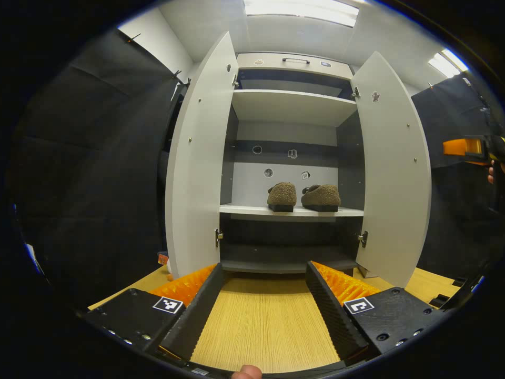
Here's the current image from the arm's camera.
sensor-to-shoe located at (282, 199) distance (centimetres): 44
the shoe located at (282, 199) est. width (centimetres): 8
